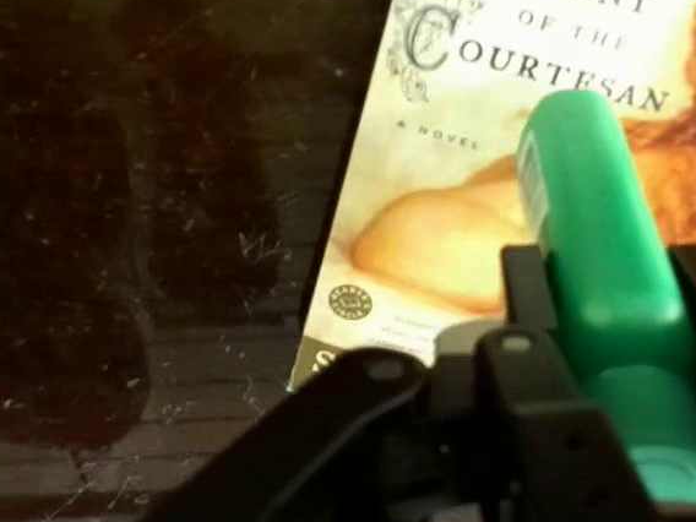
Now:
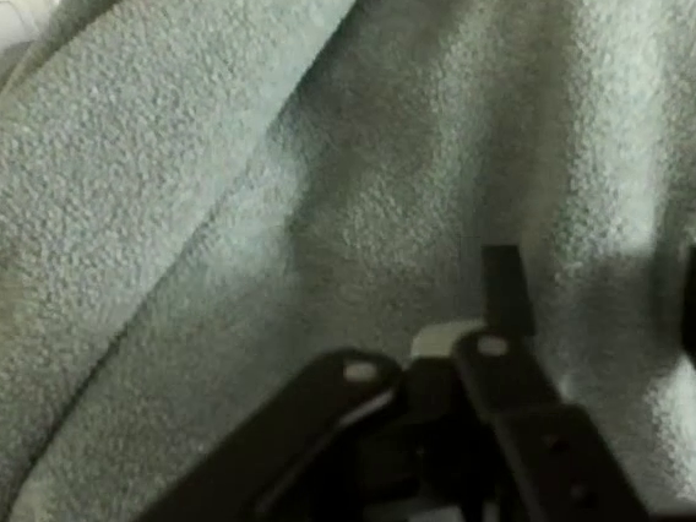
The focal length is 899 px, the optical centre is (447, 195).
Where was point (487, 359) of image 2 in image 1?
on the gripper
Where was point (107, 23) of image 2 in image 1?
out of view
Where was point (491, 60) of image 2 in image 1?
out of view
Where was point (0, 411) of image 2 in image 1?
out of view
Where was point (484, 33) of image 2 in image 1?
out of view
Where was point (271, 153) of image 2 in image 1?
out of view
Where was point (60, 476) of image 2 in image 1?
out of view
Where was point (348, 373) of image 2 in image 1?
on the gripper
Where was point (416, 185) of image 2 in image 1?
out of view
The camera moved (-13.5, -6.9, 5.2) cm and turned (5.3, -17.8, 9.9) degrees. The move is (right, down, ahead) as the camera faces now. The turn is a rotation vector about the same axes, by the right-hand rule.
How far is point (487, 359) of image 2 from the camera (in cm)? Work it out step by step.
Same point in image 1: it moves with the camera, so can't triangulate
Depth by eye ~ 12.4 cm
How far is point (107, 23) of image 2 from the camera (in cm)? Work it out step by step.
Same point in image 1: out of view, so can't triangulate
Depth by eye ~ 17.4 cm
